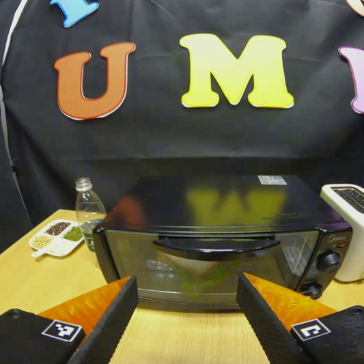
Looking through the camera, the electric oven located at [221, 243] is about 21.2 cm away.
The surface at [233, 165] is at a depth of 61.7 cm.
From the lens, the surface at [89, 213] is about 38.1 cm away.
